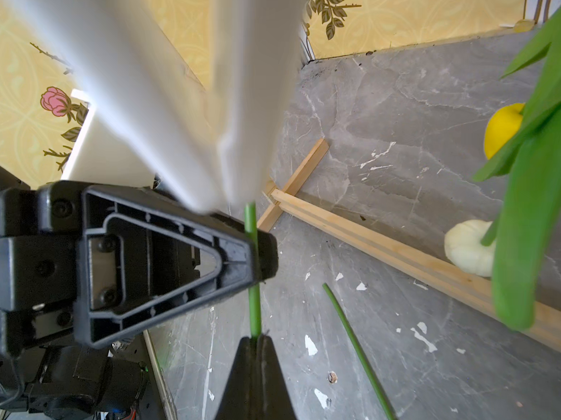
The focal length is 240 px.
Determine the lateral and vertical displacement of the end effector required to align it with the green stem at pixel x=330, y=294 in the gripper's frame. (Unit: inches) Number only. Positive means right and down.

(3.8, 5.1)

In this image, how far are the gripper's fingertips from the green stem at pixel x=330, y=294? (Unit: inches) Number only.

9.1

